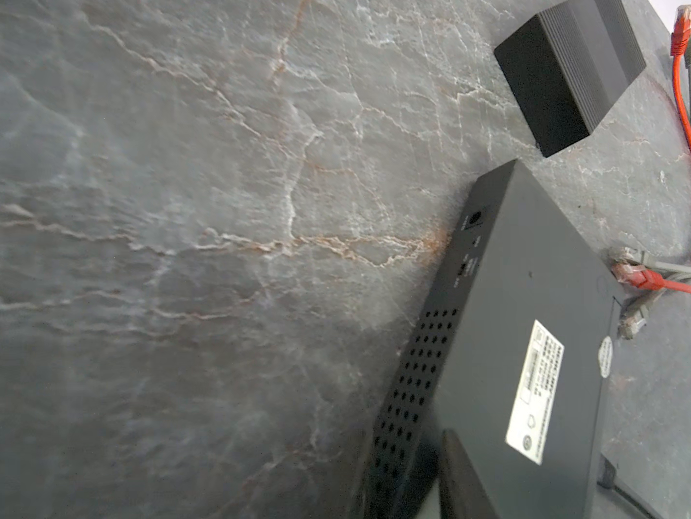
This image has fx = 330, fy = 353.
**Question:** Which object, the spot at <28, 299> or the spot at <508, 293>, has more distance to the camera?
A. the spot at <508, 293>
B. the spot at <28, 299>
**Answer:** A

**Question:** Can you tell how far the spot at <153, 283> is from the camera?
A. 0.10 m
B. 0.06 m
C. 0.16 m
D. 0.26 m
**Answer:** A

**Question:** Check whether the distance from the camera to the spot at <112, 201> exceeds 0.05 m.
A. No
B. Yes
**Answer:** B

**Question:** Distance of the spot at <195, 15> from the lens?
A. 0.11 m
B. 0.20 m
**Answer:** A

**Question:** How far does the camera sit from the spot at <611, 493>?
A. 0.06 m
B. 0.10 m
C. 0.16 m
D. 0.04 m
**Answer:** C

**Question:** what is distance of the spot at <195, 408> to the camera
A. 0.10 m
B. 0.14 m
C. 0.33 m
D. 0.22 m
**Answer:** A

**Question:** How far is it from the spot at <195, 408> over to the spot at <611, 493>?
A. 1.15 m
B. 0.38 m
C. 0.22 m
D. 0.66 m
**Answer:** C

